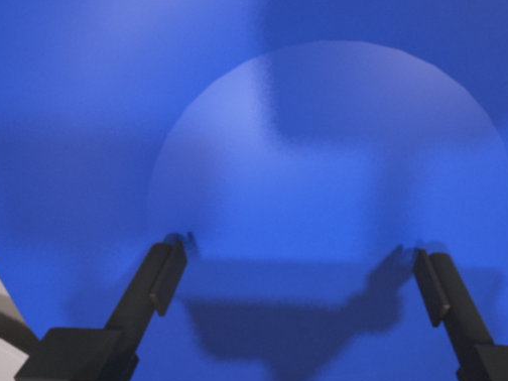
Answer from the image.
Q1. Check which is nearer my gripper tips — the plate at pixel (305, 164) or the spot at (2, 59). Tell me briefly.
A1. closer: the plate at pixel (305, 164)

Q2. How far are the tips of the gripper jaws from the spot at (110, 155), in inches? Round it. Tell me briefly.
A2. I'd put it at 3 inches.

